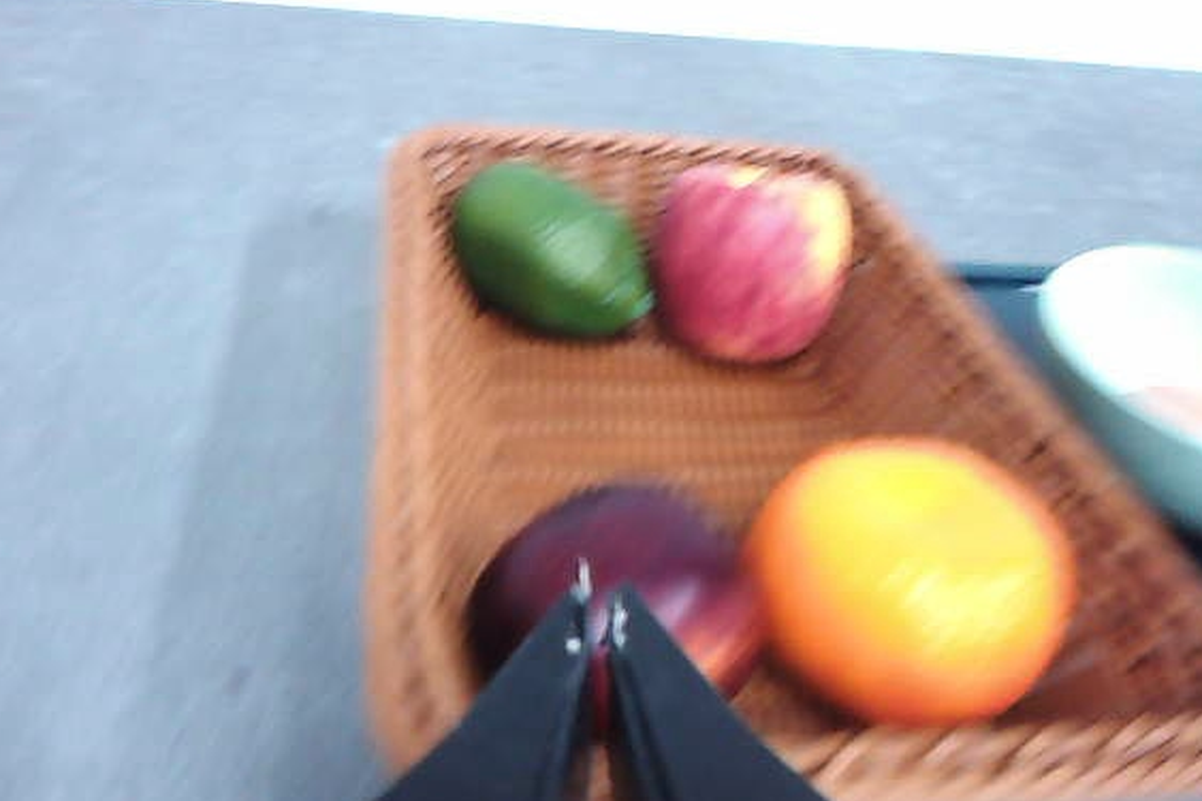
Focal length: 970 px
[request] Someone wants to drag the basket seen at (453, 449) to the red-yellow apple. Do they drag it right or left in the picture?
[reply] right
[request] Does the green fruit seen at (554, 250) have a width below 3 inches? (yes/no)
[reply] yes
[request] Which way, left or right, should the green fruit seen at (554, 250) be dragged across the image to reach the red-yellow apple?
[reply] right
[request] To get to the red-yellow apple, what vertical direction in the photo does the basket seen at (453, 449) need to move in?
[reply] up
